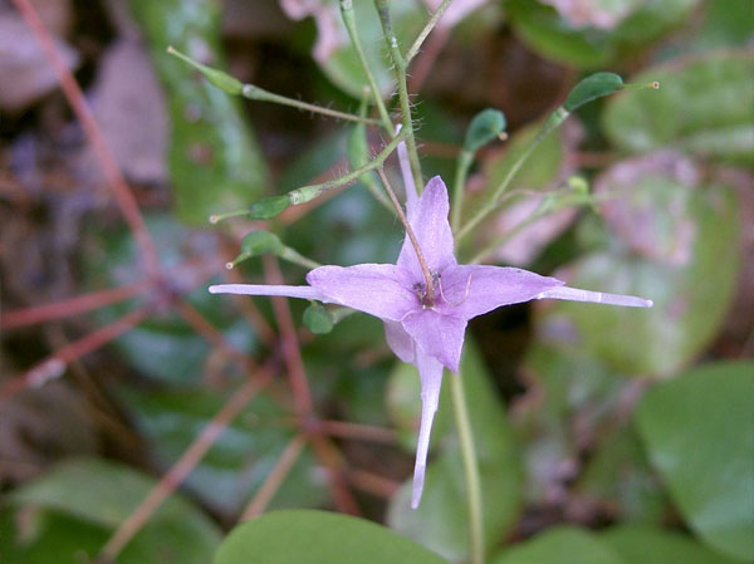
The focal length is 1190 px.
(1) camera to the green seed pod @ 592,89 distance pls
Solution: 107 millimeters
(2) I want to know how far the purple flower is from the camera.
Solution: 102 millimeters
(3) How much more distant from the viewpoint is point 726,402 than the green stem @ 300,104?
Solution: 45 millimeters
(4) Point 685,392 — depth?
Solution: 160 millimeters
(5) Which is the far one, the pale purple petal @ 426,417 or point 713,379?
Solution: point 713,379
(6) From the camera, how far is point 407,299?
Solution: 102 millimeters
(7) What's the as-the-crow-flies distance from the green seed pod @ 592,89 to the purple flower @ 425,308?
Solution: 25 millimeters
